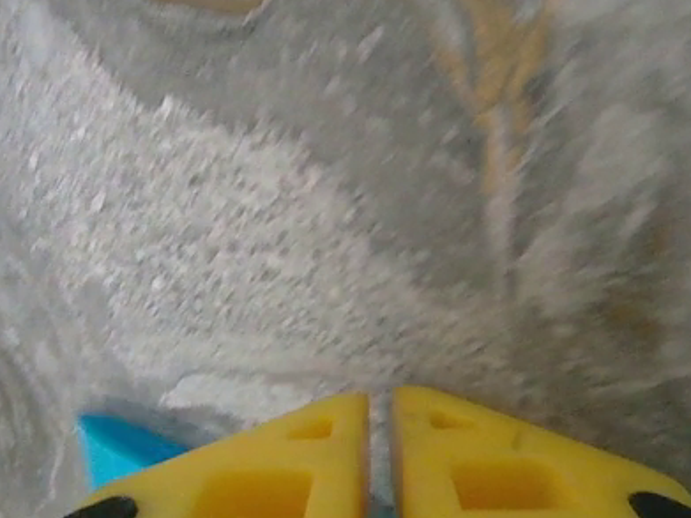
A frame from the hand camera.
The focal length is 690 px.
the sheet @ (119,446) vertical displacement from end effector boresight, wrist camera (millimetres): down by 33
the sheet @ (119,446) along-axis distance ahead of gripper (millimetres): 26
side shift to align with the sheet @ (119,446) (millimetres): left by 50
